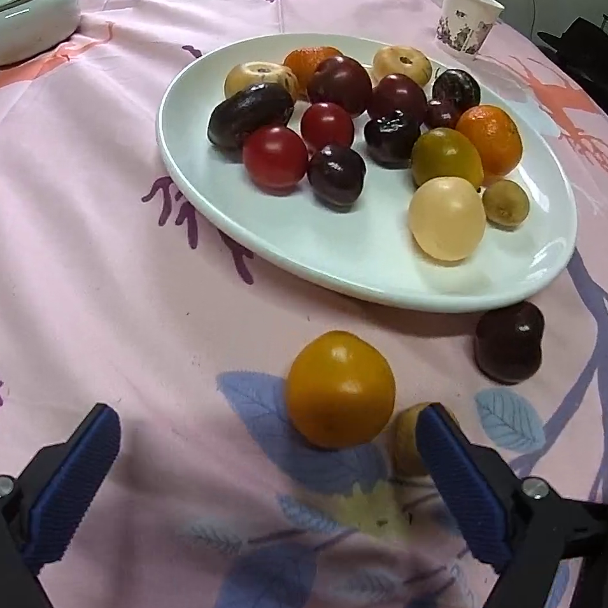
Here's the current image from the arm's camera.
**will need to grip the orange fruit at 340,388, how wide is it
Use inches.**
I'd say 1.5 inches.

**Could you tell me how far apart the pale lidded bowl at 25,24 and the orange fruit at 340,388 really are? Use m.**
Somewhere around 0.455 metres.

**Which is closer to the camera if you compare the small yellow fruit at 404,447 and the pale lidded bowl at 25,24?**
The small yellow fruit is the nearer one.

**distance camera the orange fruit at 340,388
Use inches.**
Around 4.7 inches.

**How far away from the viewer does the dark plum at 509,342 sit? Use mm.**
Looks like 138 millimetres.

